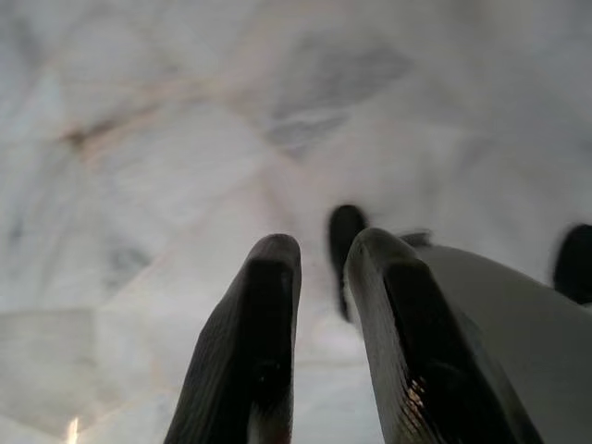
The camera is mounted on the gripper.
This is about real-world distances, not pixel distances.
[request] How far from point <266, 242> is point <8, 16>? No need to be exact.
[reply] approx. 89 centimetres
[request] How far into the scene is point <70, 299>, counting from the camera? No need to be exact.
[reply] approx. 71 centimetres
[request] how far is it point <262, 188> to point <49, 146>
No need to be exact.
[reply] approx. 42 centimetres
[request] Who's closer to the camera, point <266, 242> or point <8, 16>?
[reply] point <266, 242>
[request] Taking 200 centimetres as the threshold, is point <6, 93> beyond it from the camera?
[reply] no
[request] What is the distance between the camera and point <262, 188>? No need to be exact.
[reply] approx. 64 centimetres
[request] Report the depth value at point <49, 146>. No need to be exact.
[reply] approx. 70 centimetres
